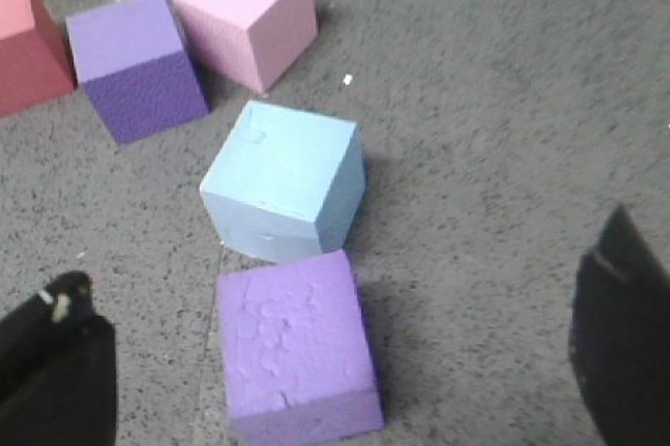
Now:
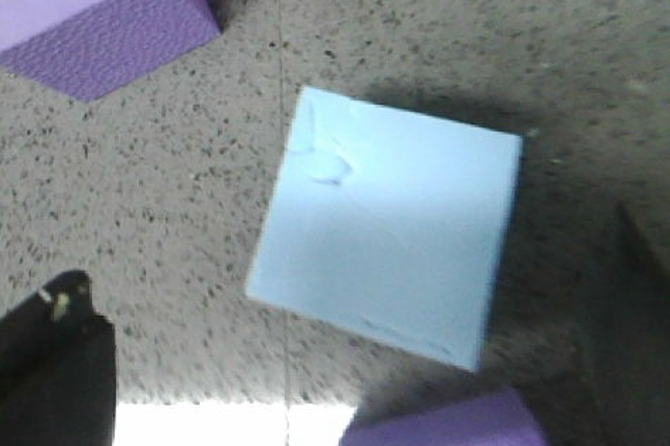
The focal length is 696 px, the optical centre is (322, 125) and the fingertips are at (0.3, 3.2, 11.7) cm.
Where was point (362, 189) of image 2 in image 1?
[271, 145]
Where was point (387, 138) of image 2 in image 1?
[288, 123]
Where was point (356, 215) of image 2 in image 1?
[265, 155]
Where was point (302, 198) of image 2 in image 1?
[238, 148]
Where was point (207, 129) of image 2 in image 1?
[190, 161]
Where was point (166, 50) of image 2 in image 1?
[175, 113]
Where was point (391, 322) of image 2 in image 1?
[276, 201]
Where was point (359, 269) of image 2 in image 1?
[263, 178]
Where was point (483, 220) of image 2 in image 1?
[332, 157]
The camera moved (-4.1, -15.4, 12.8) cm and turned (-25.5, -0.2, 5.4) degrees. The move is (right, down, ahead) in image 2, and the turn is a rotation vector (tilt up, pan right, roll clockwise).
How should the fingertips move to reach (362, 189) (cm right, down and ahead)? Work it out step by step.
In image 1: (271, 145)
Lens distortion: small
With the camera's turn undone = (271, 145) rotated by (25.5, 0.2, -5.4) degrees = (256, -177)
Shift in y = -177 − 189 = -366 px
Pixels from centre = -177 − 125 = -302 px
Depth = (focal length × move down − pixels from centre × move ahead) / shift = (696 × (-15.4) − (-302) × 12.8) / (-366) = (-10718.4 − (-3865.6)) / (-366) = -6852.8 / (-366) = 18.7 cm
Right of the camera = (x − centre x) × depth / focal length = (362 − 322) × 18.7 / 696 = 1.1 cm
Down from the camera = (y − centre y) × depth / focal length = (189 − 125) × 18.7 / 696 = 1.7 cm
From the fingertips = (right, down, depth) − fingertips = (1.1, 1.7, 18.7) − (0.3, 3.2, 11.7) = (0.8, -1.5, 7.0) cm
If I closed now, would that point be between the fingertips? no
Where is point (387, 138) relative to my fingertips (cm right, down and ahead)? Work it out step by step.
In image 1: (288, 123)
Lens distortion: small
With the camera's turn undone = (288, 123) rotated by (25.5, 0.2, -5.4) degrees = (271, -205)
Shift in y = -205 − 138 = -343 px
Pixels from centre = -205 − 125 = -330 px
Depth = (focal length × move down − pixels from centre × move ahead) / shift = (696 × (-15.4) − (-330) × 12.8) / (-343) = (-10718.4 − (-4224)) / (-343) = -6494.4 / (-343) = 18.9 cm
Right of the camera = (x − centre x) × depth / focal length = (387 − 322) × 18.9 / 696 = 1.8 cm
Down from the camera = (y − centre y) × depth / focal length = (138 − 125) × 18.9 / 696 = 0.4 cm
From the fingertips = (right, down, depth) − fingertips = (1.8, 0.4, 18.9) − (0.3, 3.2, 11.7) = (1.5, -2.8, 7.2) cm
If I closed now, would that point be between the fingertips? no
